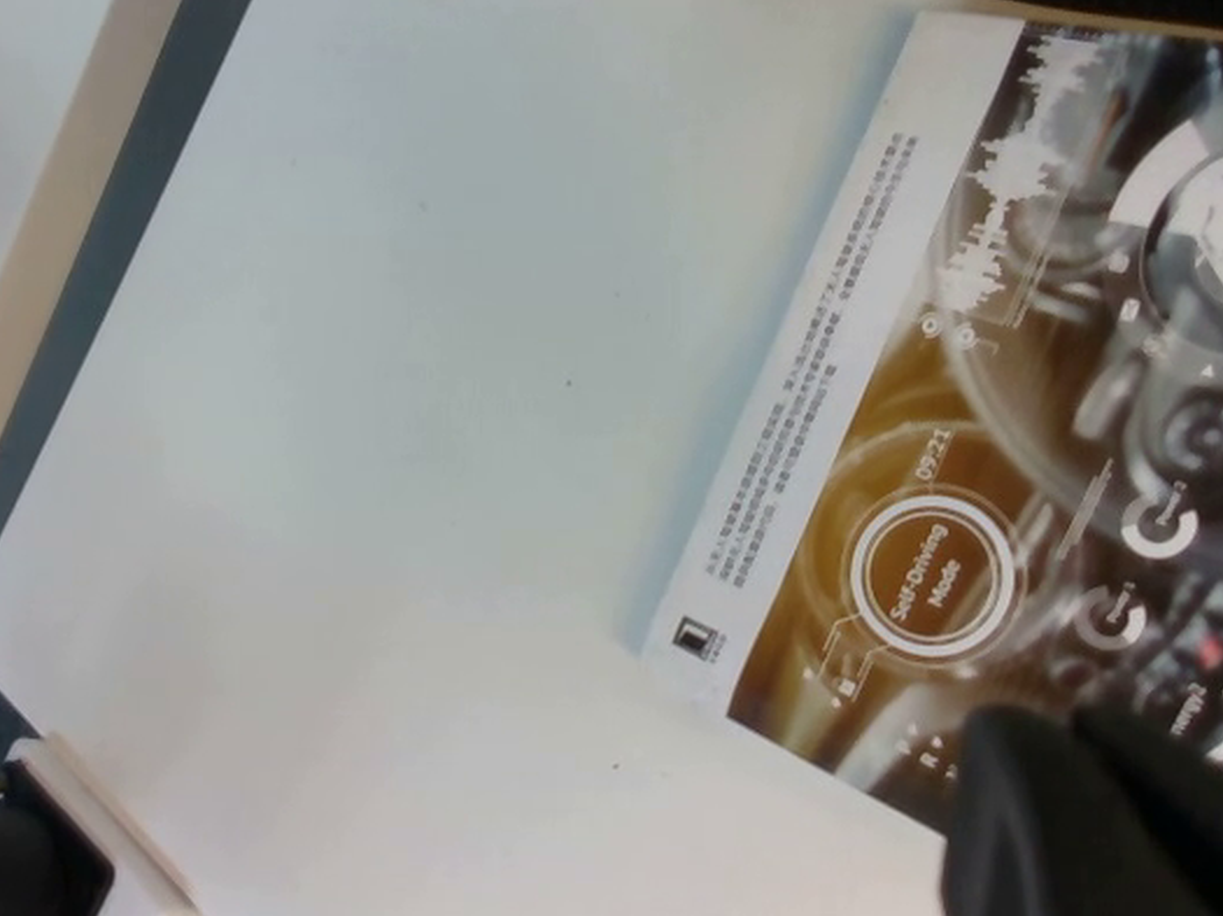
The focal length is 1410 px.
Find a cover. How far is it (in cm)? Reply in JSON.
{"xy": [974, 504], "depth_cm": 33.0}
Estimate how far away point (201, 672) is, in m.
0.48
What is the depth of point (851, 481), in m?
0.35
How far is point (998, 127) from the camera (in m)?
0.35
